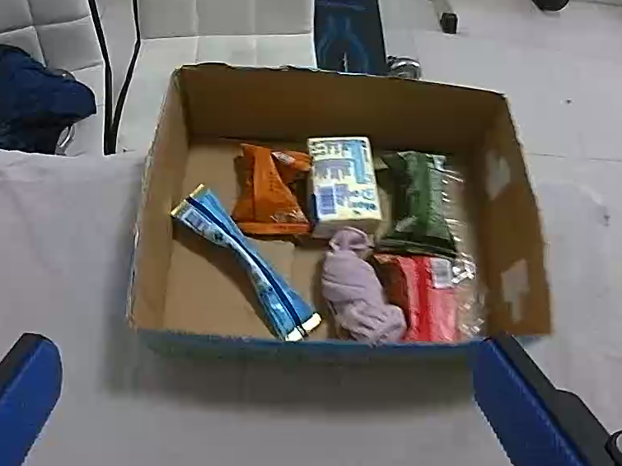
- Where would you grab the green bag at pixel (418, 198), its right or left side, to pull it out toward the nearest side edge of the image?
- right
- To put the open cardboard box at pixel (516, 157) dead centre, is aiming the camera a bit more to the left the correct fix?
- no
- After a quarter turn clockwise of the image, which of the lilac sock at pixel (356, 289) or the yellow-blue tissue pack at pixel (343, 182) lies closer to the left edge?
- the lilac sock
